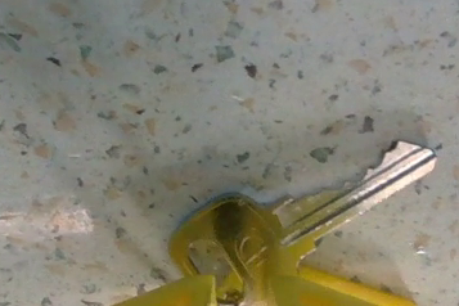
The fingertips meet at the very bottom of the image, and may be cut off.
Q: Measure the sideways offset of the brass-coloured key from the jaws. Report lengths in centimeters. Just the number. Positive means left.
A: +0.1
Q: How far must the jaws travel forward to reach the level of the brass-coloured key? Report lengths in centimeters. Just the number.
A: 0.9
